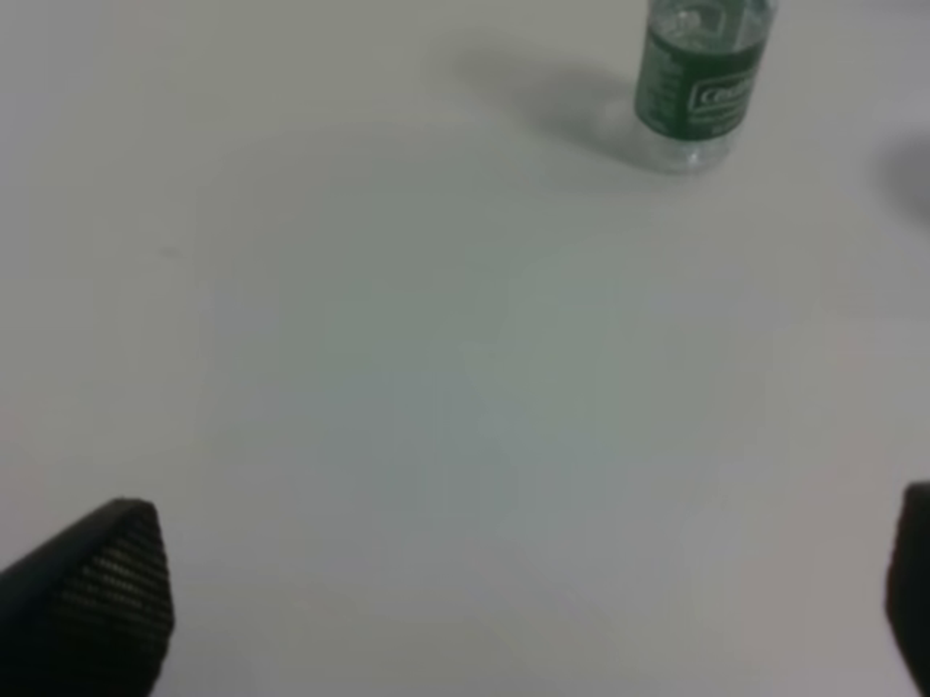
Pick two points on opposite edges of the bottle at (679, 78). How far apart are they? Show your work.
True size ≈ 5.4 cm
Endpoints: (641, 72), (751, 90)
Apparent size = sqrt((751 - 641)^2 + (90 - 72)^2) = 111 px
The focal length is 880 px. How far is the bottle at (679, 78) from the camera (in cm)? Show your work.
Distance from the camera = focal length * true size / apparent size = 880 * 5.4 / 111 = 42.8 cm
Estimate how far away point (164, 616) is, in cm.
12.5
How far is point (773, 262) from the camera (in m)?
0.437
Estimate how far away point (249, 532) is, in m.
0.345
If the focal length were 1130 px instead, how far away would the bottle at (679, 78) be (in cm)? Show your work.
Distance from the camera = focal length * true size / apparent size = 1130 * 5.4 / 111 = 55.0 cm
